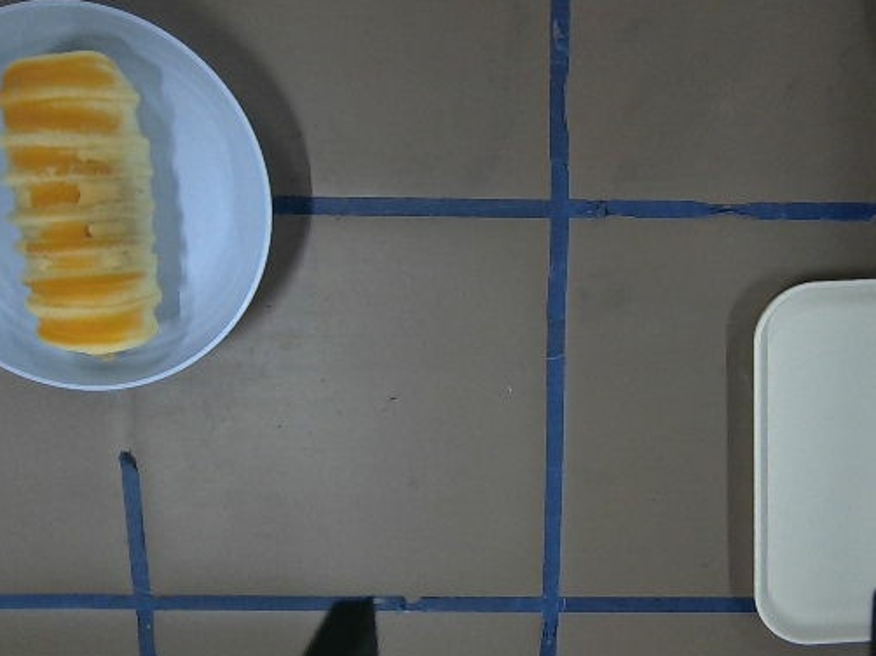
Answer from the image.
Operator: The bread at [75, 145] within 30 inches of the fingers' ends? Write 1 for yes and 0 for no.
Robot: 1
